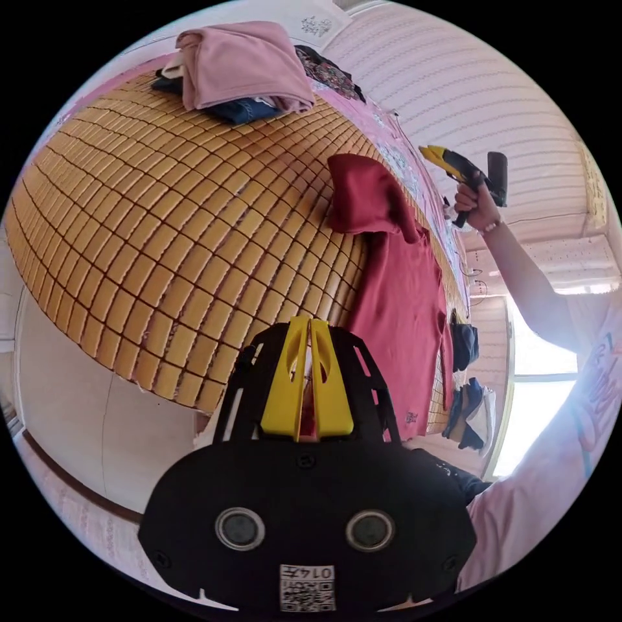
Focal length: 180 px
Input: From where this photo was taken, how far away is the surface at 227,365?
Output: I'd estimate 16 cm.
Input: Relative to the camera, is the surface at 238,285 farther off than the surface at 329,178? True or false?
Output: false
Input: Estimate how far from the lens the surface at 375,252 is.
Output: Maybe 29 cm.
Input: How distant is the surface at 329,178 from the surface at 227,365?
Output: Close to 32 cm.
